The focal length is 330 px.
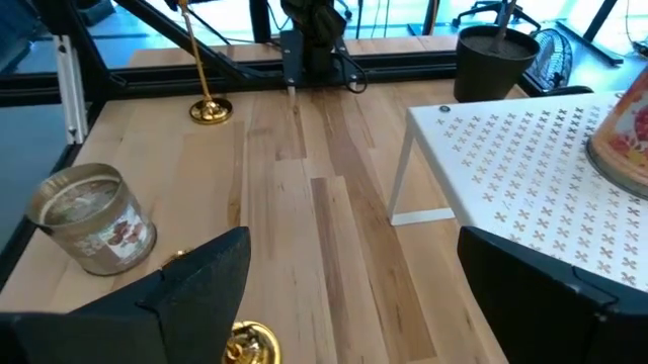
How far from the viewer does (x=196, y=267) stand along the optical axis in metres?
0.074

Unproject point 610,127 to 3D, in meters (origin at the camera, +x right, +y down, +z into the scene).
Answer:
(0.190, -0.037, 0.221)

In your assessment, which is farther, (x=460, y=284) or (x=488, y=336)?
(x=460, y=284)

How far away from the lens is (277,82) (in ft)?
1.855

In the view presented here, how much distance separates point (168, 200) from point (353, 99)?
1.081 ft

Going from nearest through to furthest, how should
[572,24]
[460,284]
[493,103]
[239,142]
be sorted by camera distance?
[493,103]
[460,284]
[239,142]
[572,24]

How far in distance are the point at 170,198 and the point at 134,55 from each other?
42.0 cm

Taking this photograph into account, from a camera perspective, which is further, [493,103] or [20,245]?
[20,245]

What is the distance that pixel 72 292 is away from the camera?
319mm

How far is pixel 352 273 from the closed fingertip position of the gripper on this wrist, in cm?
24.3

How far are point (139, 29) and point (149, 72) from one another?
288.2 cm

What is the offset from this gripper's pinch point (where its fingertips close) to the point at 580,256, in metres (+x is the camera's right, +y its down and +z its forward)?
(0.129, 0.023, 0.073)

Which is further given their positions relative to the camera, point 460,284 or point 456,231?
point 456,231

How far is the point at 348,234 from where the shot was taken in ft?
1.223

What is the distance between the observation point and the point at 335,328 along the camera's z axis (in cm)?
30.2

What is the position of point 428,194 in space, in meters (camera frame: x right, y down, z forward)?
(0.124, 0.015, 0.415)

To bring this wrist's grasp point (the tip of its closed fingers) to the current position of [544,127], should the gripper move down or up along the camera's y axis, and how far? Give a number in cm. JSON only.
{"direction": "up", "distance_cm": 6.3}

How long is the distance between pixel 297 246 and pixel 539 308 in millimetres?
303

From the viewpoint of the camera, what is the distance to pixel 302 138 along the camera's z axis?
1.599 ft

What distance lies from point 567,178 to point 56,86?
0.732 metres

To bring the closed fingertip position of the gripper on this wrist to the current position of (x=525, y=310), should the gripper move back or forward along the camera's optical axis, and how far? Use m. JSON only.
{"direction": "back", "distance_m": 0.033}

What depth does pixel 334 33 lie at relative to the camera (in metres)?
0.527

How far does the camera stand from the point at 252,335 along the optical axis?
289 mm

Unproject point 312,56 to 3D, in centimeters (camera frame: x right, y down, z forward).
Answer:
(-3.2, -21.6, 55.9)

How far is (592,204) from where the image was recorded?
20.8 centimetres

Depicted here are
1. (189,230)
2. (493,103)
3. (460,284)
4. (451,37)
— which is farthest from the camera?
(451,37)

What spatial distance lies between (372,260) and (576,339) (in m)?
0.292
